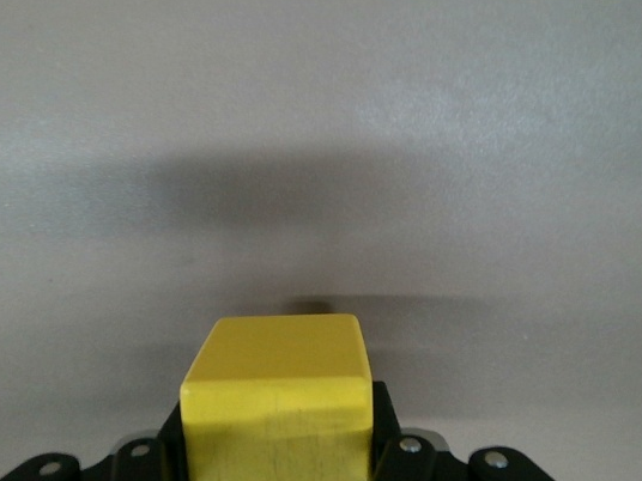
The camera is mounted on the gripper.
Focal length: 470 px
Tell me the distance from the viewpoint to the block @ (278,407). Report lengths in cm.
The estimated depth of the block @ (278,407) from the camera is 11.7 centimetres.
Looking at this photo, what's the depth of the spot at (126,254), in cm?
The camera sees the spot at (126,254) at a depth of 19.4 centimetres.
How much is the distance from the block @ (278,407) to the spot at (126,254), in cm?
In the real scene, the block @ (278,407) and the spot at (126,254) are separated by 11.1 centimetres, point to point.
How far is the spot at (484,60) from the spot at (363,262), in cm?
Measured in 3D, the distance from the spot at (484,60) to the spot at (363,262) is 8.7 centimetres.
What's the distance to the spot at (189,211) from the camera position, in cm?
The z-distance from the camera to the spot at (189,211) is 18.8 centimetres.
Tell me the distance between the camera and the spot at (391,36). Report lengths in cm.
The spot at (391,36) sits 16.9 centimetres from the camera.
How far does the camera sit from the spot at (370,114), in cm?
The spot at (370,114) is at a depth of 17.5 centimetres.
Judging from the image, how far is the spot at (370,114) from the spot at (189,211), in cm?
The estimated distance from the spot at (189,211) to the spot at (370,114) is 8.2 centimetres.
